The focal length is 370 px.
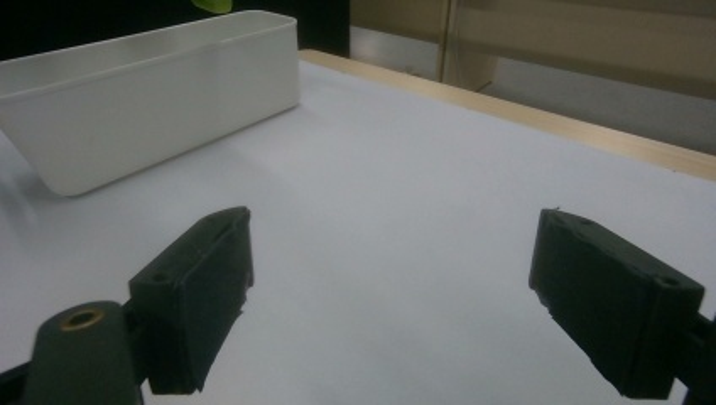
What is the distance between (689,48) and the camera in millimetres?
1180

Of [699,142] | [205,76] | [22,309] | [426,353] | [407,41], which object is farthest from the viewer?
[407,41]

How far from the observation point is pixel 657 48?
1.231m

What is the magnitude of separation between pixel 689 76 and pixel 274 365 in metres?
1.618

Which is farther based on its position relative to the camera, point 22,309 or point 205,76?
point 205,76

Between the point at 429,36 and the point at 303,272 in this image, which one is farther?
the point at 429,36

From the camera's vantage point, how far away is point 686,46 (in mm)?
1181

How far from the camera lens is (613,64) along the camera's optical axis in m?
1.341

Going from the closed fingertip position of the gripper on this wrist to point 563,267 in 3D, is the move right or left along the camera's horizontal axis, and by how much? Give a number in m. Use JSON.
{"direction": "right", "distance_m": 0.039}

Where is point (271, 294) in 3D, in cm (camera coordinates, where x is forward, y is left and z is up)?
(23.2, 5.4, -5.8)

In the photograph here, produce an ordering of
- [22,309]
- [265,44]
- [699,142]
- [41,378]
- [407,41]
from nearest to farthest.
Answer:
[41,378]
[22,309]
[265,44]
[699,142]
[407,41]

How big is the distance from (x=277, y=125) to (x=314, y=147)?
0.217 ft

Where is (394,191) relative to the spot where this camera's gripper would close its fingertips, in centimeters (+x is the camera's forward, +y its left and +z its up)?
(19.7, -2.2, 1.6)

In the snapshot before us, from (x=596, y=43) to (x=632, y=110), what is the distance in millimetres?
789

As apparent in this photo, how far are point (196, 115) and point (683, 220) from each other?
0.415 meters

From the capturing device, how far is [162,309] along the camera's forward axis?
0.062 metres

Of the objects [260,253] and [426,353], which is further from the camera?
[260,253]

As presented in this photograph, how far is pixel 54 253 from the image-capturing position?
0.263 m

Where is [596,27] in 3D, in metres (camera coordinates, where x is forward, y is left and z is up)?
(1.314, -0.865, 0.630)

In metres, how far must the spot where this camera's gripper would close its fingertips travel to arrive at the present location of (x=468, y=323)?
0.130

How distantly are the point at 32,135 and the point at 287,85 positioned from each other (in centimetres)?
22.9

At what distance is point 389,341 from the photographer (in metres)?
0.204

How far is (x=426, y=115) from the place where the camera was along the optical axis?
41.6cm

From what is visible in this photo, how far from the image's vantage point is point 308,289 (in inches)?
9.21

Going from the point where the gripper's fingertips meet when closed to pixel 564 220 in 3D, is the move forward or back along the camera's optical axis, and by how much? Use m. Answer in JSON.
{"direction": "back", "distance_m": 0.025}

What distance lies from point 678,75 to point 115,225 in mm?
1649

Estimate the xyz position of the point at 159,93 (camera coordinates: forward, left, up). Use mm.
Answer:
(319, 173, 95)
